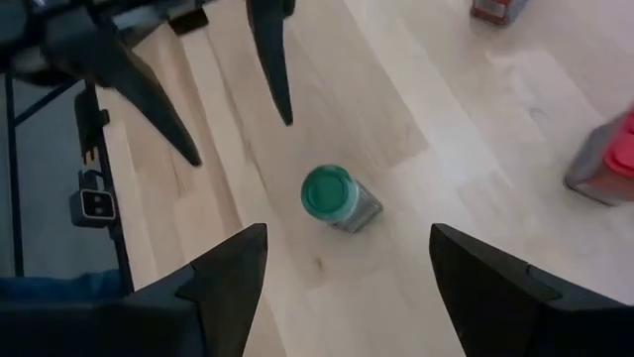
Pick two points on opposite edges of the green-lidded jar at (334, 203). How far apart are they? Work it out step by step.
Actual size: about 4.1 cm
Endpoints: (319, 219), (356, 181)
Size in pixels = sqrt((356 - 319)^2 + (219 - 181)^2) = 53 px
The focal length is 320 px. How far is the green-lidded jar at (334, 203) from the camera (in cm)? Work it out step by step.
Depth = focal length * actual size / size in pixels = 320 * 4.1 / 53 = 24.8 cm
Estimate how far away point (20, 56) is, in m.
0.155
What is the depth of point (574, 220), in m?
0.277
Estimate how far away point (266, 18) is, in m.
0.167
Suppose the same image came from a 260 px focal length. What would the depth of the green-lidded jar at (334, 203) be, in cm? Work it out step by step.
Depth = focal length * actual size / size in pixels = 260 * 4.1 / 53 = 20.1 cm
